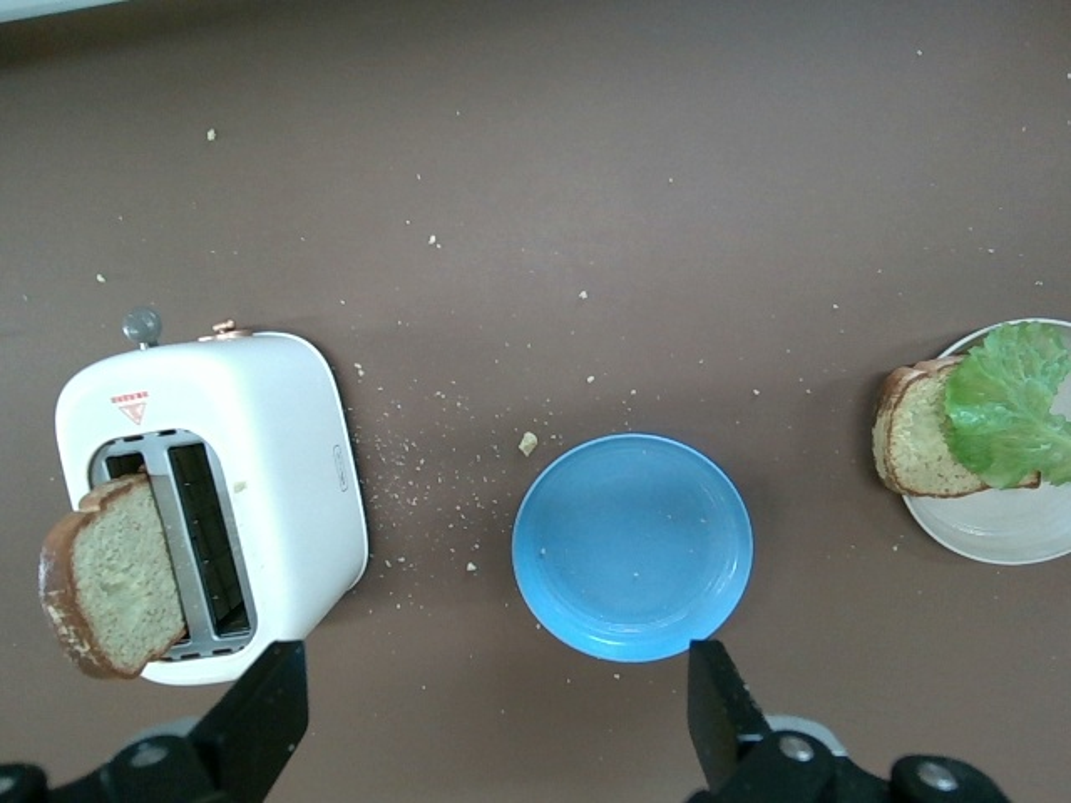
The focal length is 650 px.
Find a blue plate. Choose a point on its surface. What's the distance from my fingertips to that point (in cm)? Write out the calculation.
Where the fingertips would meet: pixel (500, 653), depth: about 16.4 cm
Blue plate: pixel (633, 527), depth: about 55.0 cm
Forward = object depth - fingertip depth = 55.0 - 16.4 = 38.6 cm
Right of the fingertips: about 8.8 cm
Down from the fingertips: about 3.9 cm
Distance = sqrt(forward^2 + right^2 + down^2) = sqrt(38.6^2 + 8.8^2 + 3.9^2) = 39.8 cm
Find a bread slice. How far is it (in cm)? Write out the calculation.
Location: (106, 576)
Opposite edges: (87, 496), (127, 676)
Span in the image = sqrt((127 - 87)^2 + (676 - 496)^2) = 184 px
Physical span: about 10.4 cm
Distance = focal length * physical span / span in the image = 650 * 10.4 / 184 = 36.7 cm
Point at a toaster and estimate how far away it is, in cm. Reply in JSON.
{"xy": [231, 419], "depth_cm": 39.4}
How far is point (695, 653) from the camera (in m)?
0.14
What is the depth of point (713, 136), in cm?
50.5
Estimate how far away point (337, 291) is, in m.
0.54
